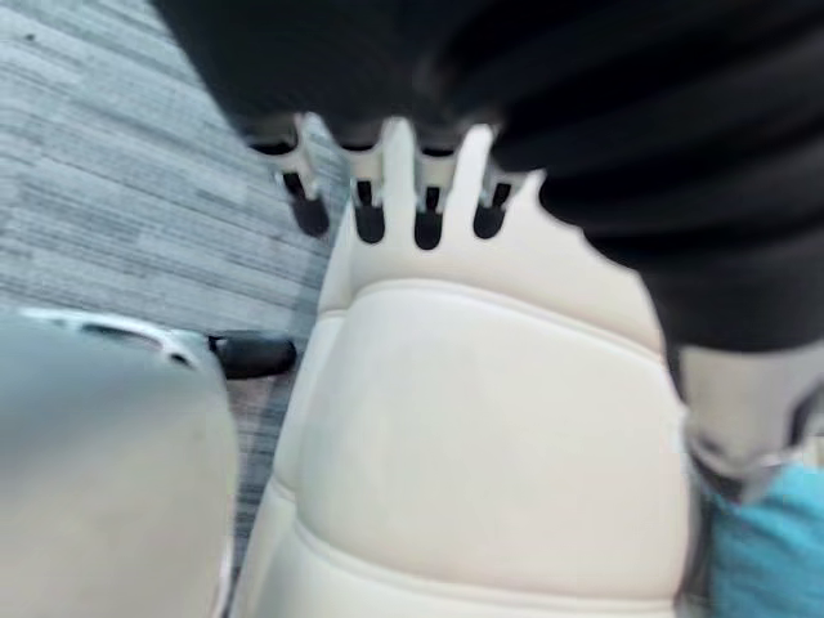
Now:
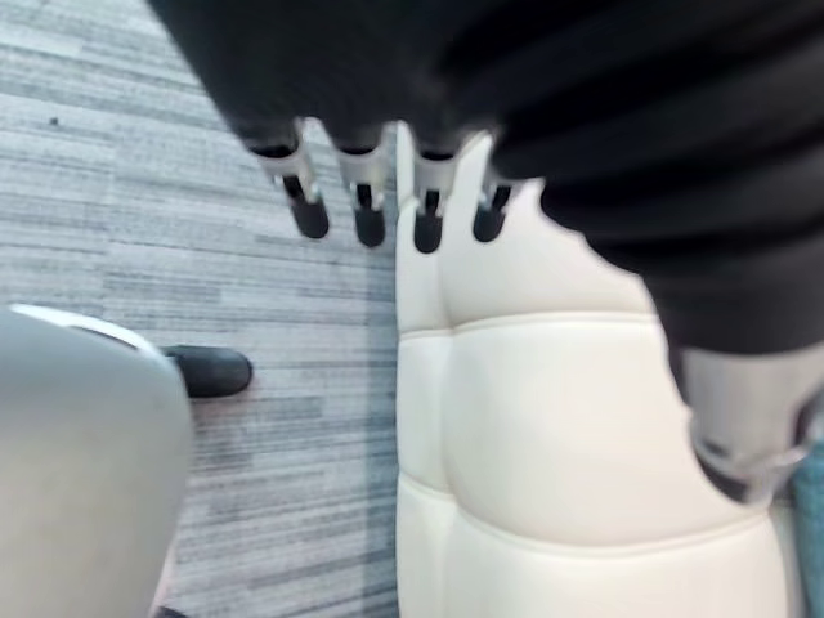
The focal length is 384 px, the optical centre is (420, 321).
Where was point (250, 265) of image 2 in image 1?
[182, 216]
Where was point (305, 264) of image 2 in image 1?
[244, 231]
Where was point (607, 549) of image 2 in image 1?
[418, 570]
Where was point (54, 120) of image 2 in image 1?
[31, 36]
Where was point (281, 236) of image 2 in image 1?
[225, 197]
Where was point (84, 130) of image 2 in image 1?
[58, 53]
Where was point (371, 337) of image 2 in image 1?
[295, 324]
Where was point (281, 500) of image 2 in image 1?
hidden
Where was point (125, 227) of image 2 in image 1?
[62, 146]
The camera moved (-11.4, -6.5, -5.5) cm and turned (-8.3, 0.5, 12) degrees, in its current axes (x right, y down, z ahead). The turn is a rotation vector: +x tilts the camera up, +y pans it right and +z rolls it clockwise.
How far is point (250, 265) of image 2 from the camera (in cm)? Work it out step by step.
In image 1: (182, 216)
Lens distortion: small
Without the rotation = (182, 216) rotated by (8.3, -0.5, -12) degrees = (144, 209)
Parallax in x = 144 - 250 = -106 px
Pixels from centre = 144 - 420 = -276 px
Depth = (focal length · move right - pixels from centre · move ahead) / parallax = (384 · (-11.4) - (-276) · (-5.5)) / (-106) = (-4377.6 - 1518) / (-106) = -5895.6 / (-106) = 55.6 cm
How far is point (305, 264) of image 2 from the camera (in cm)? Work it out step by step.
In image 1: (244, 231)
Lens distortion: small
Without the rotation = (244, 231) rotated by (8.3, -0.5, -12) degrees = (212, 211)
Parallax in x = 212 - 305 = -93 px
Pixels from centre = 212 - 420 = -208 px
Depth = (focal length · move right - pixels from centre · move ahead) / parallax = (384 · (-11.4) - (-208) · (-5.5)) / (-93) = (-4377.6 - 1144) / (-93) = -5521.6 / (-93) = 59.4 cm
